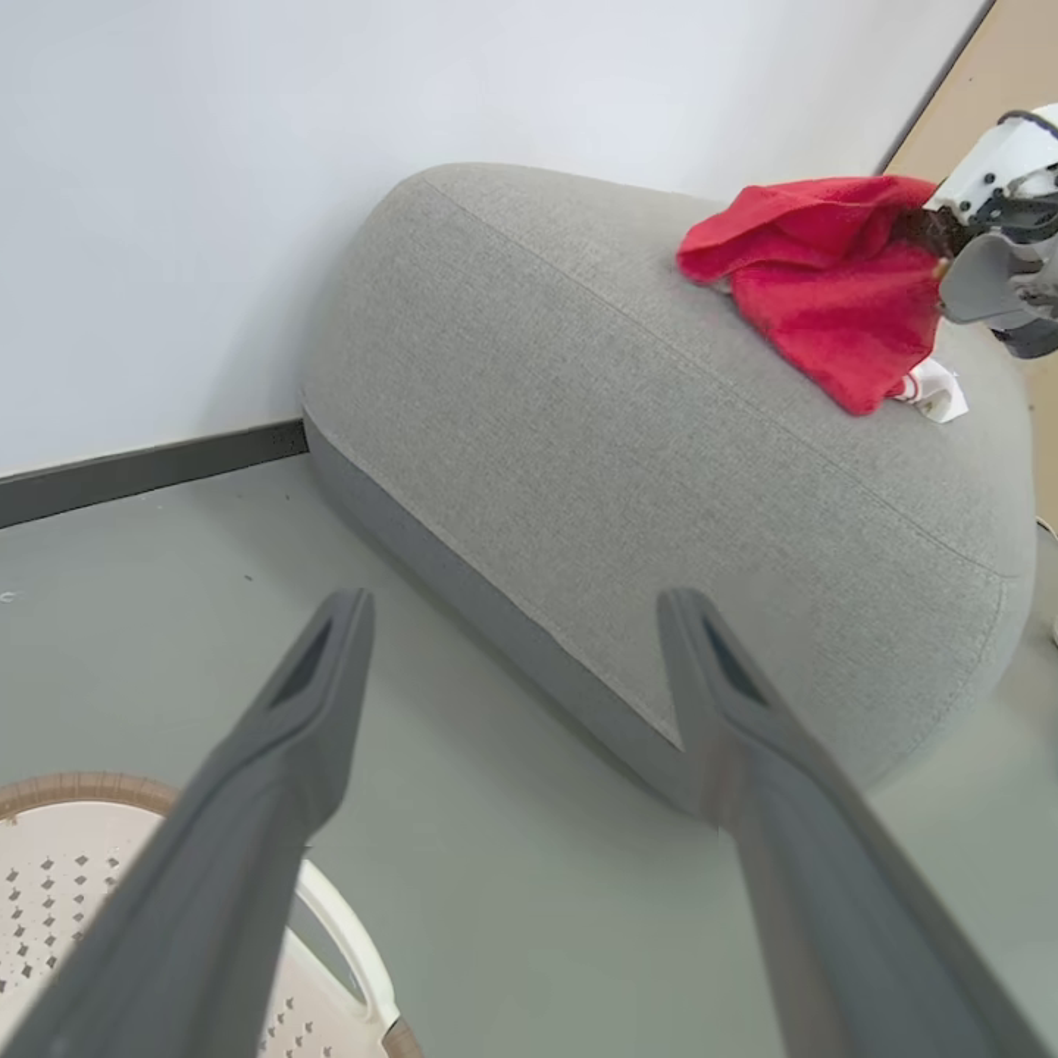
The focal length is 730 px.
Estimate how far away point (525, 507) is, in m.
0.504
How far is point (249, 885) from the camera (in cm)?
6.5
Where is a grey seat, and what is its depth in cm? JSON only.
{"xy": [619, 426], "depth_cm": 45.6}
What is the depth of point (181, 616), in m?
0.543
